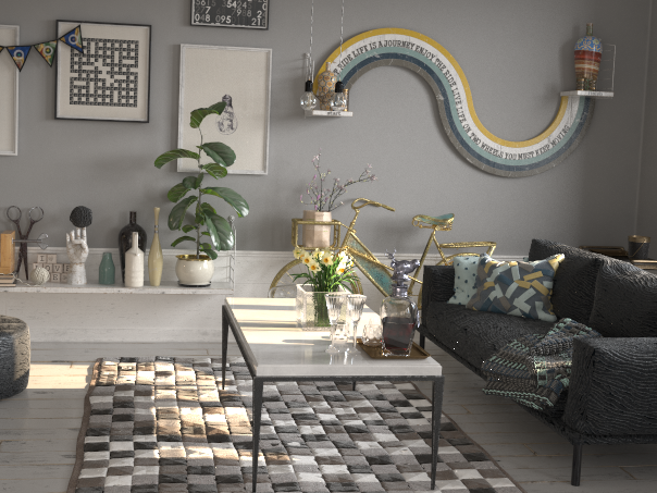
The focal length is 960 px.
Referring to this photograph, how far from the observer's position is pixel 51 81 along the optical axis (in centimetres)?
588

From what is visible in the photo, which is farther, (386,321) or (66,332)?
(66,332)

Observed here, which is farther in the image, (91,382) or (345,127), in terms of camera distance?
(345,127)

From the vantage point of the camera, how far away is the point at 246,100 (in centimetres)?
610

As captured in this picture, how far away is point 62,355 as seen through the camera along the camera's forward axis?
5689 mm

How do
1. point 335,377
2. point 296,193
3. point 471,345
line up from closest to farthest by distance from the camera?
point 335,377 < point 471,345 < point 296,193

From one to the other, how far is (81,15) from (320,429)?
306 cm

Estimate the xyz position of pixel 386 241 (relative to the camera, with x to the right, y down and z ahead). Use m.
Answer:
(0.39, -0.04, 6.41)

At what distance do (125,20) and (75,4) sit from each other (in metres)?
0.31

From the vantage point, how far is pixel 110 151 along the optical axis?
6.00 meters

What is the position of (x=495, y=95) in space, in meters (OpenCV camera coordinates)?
(1.11, -1.01, 6.42)

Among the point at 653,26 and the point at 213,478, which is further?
the point at 653,26

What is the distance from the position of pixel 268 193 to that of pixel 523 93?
185 cm

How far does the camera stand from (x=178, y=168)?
6.06 meters

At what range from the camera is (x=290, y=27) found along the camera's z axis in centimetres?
611

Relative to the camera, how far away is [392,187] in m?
6.37

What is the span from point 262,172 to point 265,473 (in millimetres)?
2716

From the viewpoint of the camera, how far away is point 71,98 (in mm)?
5889

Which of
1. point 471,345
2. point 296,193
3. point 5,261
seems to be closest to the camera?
point 471,345

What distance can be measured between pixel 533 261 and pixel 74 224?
8.96ft

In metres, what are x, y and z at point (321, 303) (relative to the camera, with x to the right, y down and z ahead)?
(-0.03, 0.24, 4.19)

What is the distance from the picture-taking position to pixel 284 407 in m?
4.77

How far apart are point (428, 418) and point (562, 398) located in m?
0.81
